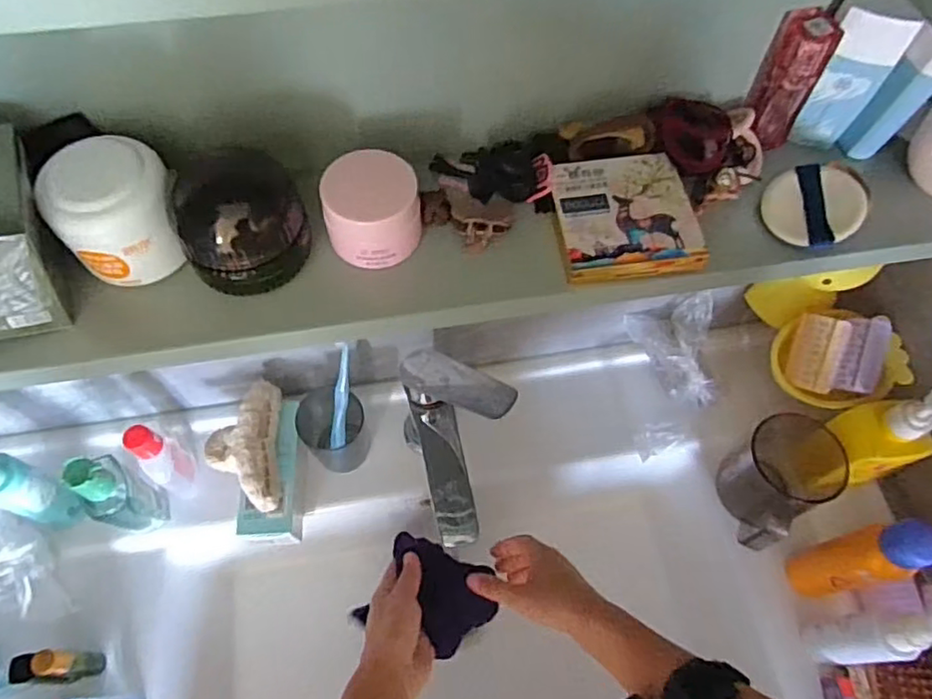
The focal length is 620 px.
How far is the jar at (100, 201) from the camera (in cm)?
31.0
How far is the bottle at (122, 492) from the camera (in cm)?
54.2
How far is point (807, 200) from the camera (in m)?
0.351
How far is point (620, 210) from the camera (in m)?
0.345
